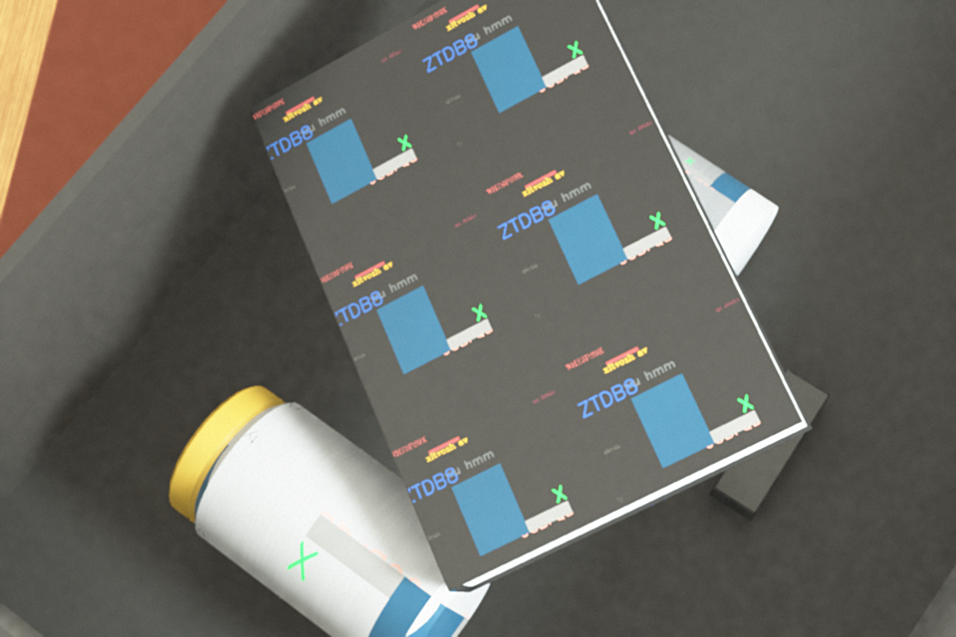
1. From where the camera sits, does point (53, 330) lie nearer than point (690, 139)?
yes
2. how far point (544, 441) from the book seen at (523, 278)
Best guess: 2.7 inches.
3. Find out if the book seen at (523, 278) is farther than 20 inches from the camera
yes
